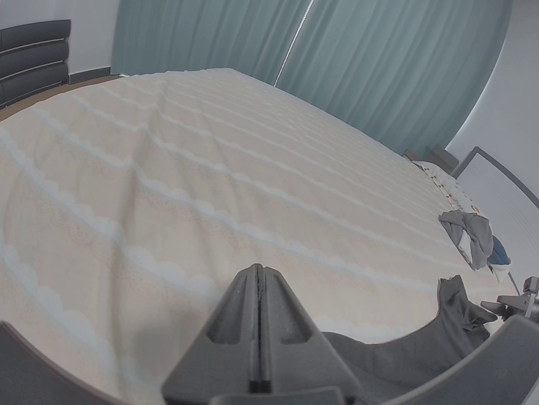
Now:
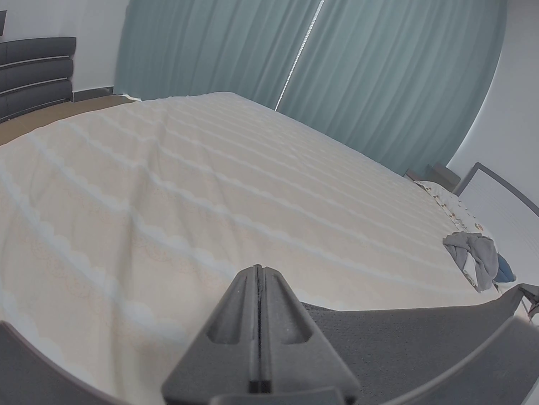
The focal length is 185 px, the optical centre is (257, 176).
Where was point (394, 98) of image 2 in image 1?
[394, 77]
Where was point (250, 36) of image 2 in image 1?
[249, 12]
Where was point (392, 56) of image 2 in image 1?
[394, 36]
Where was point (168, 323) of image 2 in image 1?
[168, 266]
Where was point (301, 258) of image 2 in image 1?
[298, 215]
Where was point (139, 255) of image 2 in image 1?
[142, 205]
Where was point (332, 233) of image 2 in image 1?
[329, 196]
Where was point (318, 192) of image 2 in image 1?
[316, 160]
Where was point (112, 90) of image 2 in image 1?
[109, 70]
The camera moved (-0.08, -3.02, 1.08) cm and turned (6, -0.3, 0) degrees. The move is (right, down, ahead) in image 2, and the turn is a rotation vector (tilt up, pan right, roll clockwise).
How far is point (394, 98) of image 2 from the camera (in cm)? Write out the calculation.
Match in image 1: (394, 77)
Lens distortion: too large to triangulate
Depth ≈ 114.8 cm
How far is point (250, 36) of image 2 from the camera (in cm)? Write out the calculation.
Match in image 1: (249, 12)
Lens distortion: too large to triangulate
Depth ≈ 115.5 cm
